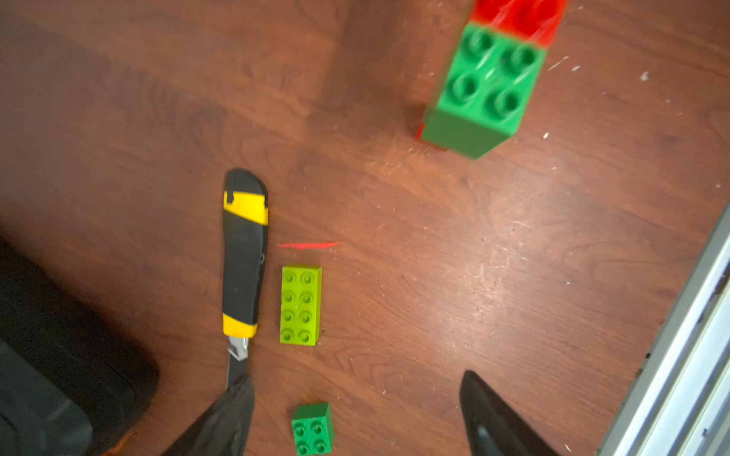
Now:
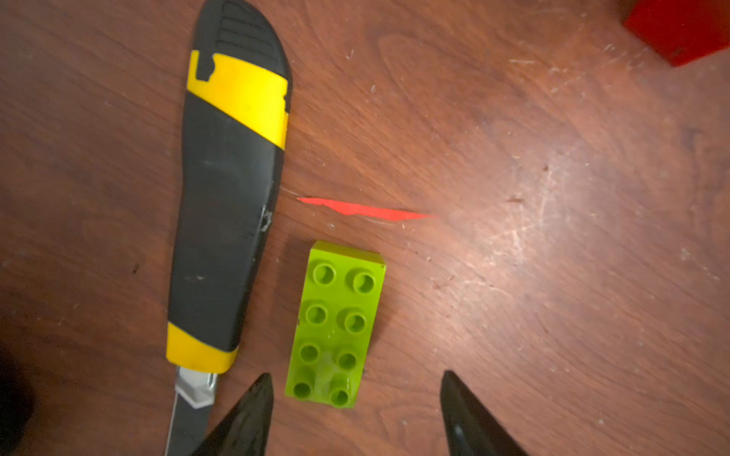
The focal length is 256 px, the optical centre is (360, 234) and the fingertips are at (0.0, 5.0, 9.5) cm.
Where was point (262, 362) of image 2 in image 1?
[270, 333]
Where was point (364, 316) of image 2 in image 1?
[311, 295]
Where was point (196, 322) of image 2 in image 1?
[236, 311]
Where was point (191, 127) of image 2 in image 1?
[226, 223]
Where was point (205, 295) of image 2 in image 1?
[238, 297]
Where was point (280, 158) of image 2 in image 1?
[266, 229]
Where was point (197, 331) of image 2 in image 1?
[236, 316]
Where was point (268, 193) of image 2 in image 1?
[261, 246]
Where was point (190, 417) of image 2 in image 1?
[236, 366]
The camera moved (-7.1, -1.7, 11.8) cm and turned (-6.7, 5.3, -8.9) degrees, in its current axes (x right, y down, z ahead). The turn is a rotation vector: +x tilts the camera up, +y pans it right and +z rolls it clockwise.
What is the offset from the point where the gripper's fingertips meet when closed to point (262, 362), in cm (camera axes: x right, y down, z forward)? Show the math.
In image 1: (270, 333)
Lens distortion: small
Corrected for the turn = (270, 333) rotated by (6.7, -5.3, 8.9) degrees = (234, 286)
Disparity in y = 286 − 362 = -76 px
Pixels from centre = 286 − 234 = 52 px
Depth = (focal length × move down − pixels from centre × move ahead) ÷ disparity = (256 × (-1.7) − 52 × 11.8) ÷ (-76) = (-435.2 − 613.6) ÷ (-76) = -1048.8 ÷ (-76) = 13.8 cm
Right of the camera ≈ -5.3 cm
Down from the camera ≈ 6.4 cm
Offset = (right, down, depth) − fingertips = (-5.3, 6.4, 13.8) − (0.0, 5.0, 9.5) = (-5.3, 1.4, 4.3) cm
Is that point where the fingertips would close? no
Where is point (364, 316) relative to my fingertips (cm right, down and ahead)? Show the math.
In image 1: (311, 295)
Lens distortion: small
Corrected for the turn = (311, 295) rotated by (6.7, -5.3, 8.9) degrees = (281, 255)
Disparity in x = 281 − 364 = -83 px
Pixels from centre = 281 − 360 = -79 px
Depth = (focal length × move right − pixels from centre × move ahead) ÷ disparity = (256 × (-7.1) − (-79) × 11.8) ÷ (-83) = (-1817.6 − (-932.2)) ÷ (-83) = -885.4 ÷ (-83) = 10.7 cm
Right of the camera ≈ 0.2 cm
Down from the camera ≈ 3.2 cm
Offset = (right, down, depth) − fingertips = (0.2, 3.2, 10.7) − (0.0, 5.0, 9.5) = (0.2, -1.8, 1.2) cm
Is that point where the fingertips would close? no
